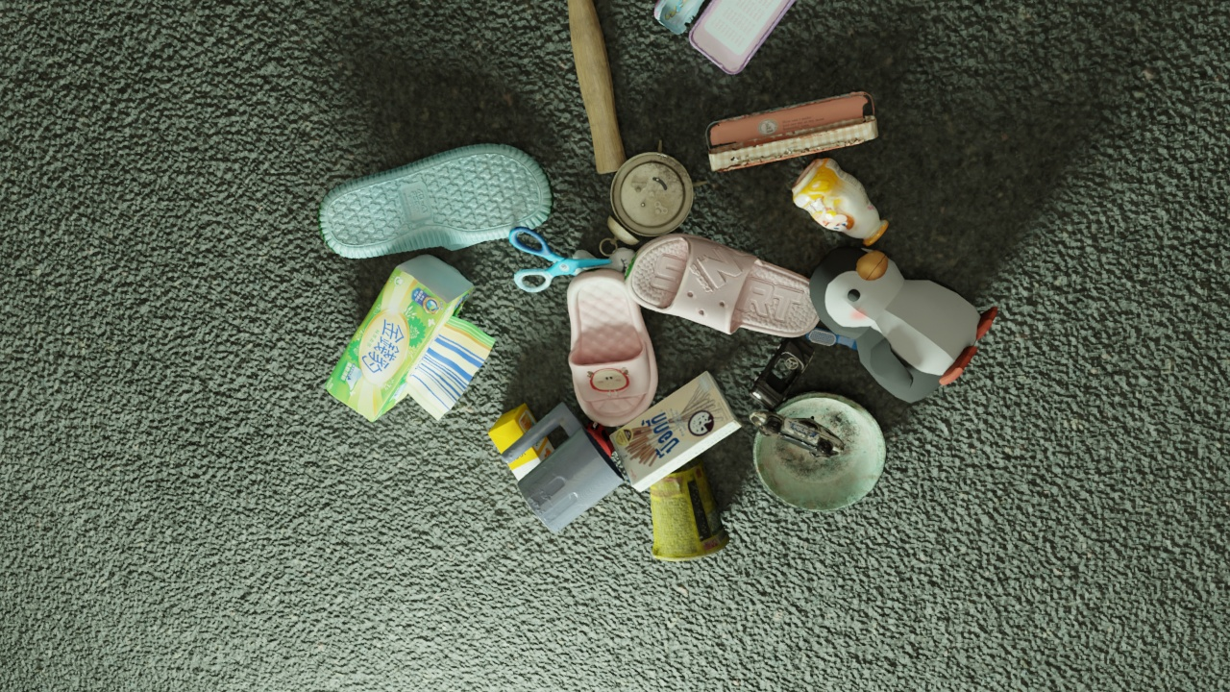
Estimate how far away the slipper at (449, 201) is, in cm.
104.5
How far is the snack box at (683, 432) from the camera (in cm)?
107.2
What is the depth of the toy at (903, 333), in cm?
98.5
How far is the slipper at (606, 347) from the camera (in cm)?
105.6
